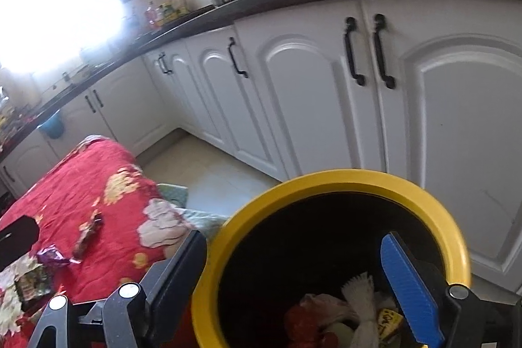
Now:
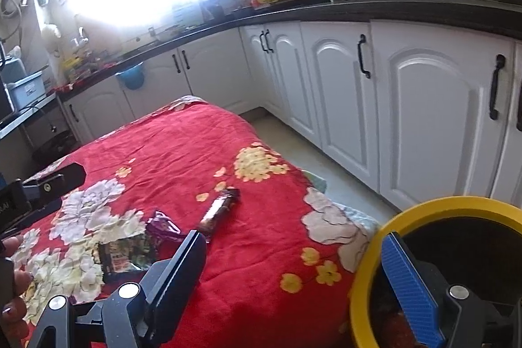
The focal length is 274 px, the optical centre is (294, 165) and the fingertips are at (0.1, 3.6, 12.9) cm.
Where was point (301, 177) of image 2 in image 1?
[149, 191]
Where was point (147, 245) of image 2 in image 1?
[44, 274]
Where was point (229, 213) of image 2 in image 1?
[95, 235]
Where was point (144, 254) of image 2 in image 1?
[43, 282]
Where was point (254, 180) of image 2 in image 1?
[113, 202]
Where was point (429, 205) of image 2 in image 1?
[275, 191]
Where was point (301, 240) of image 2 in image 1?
[134, 247]
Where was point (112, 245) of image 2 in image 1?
[21, 279]
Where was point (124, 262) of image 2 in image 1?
[31, 291]
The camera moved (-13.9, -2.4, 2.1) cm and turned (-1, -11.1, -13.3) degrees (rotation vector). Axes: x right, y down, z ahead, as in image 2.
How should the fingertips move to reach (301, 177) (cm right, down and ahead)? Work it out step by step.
Same point in image 1: (149, 191)
Lens distortion: too large to triangulate
Depth ≈ 34.1 cm
Right of the camera = (x − centre x) × depth ÷ focal length = (301 − 294) × 34.1 ÷ 274 = 0.9 cm
Down from the camera = (y − centre y) × depth ÷ focal length = (177 − 165) × 34.1 ÷ 274 = 1.5 cm
Offset = (right, down, depth) − fingertips = (0.9, 1.5, 34.1) − (0.1, 3.6, 12.9) = (0.8, -2.1, 21.2) cm
Between the fingers? no
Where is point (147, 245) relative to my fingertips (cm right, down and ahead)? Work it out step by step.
Same point in image 1: (44, 274)
Lens distortion: too large to triangulate
Depth ≈ 26.4 cm
Right of the camera ≈ -16.3 cm
Down from the camera ≈ 8.9 cm
Offset = (right, down, depth) − fingertips = (-16.3, 8.9, 26.4) − (0.1, 3.6, 12.9) = (-16.4, 5.3, 13.5) cm
Between the fingers? no
